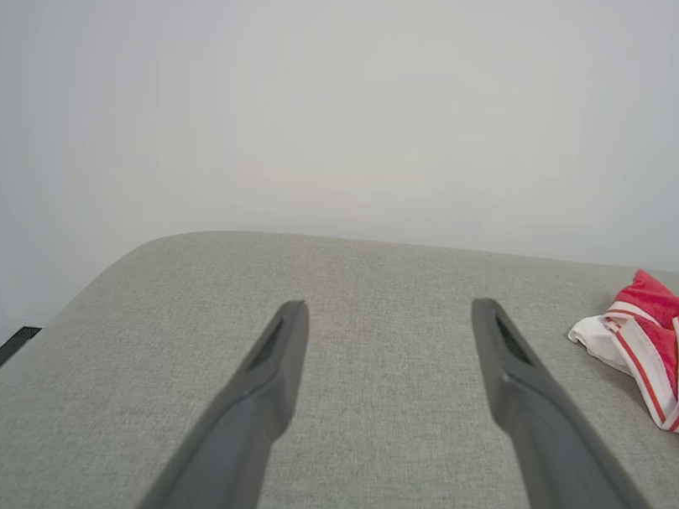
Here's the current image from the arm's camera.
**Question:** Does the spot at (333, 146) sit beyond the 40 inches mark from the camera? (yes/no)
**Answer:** No

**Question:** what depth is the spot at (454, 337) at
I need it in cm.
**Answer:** 30.6

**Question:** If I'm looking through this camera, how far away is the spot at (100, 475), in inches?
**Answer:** 9.5

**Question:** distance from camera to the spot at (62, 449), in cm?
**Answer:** 25.7

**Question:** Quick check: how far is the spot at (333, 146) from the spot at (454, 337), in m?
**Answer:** 0.331

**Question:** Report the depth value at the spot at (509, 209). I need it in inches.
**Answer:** 22.5

